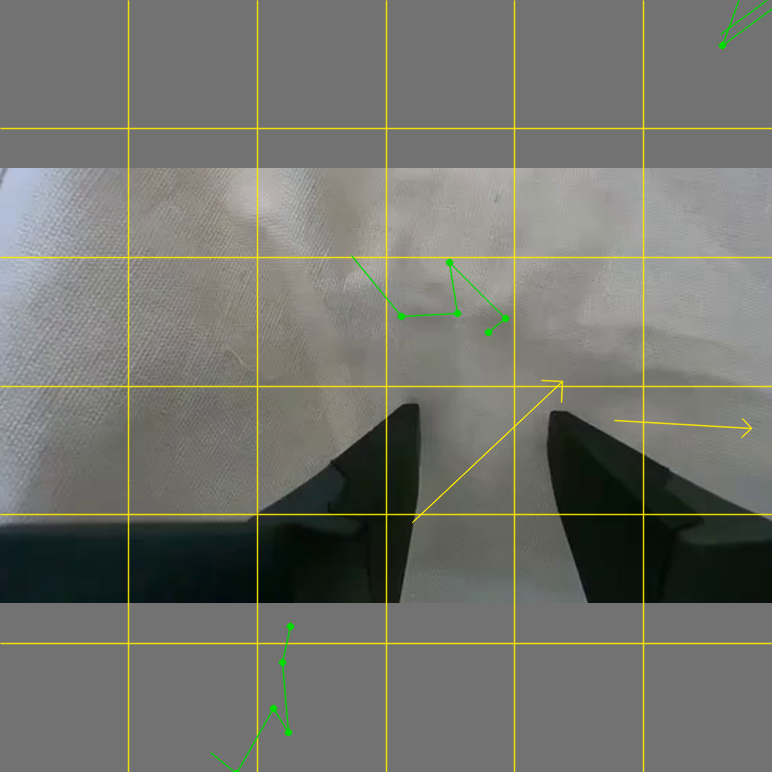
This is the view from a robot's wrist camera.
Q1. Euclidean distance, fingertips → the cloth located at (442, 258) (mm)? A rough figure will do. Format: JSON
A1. {"value_mm": 44}

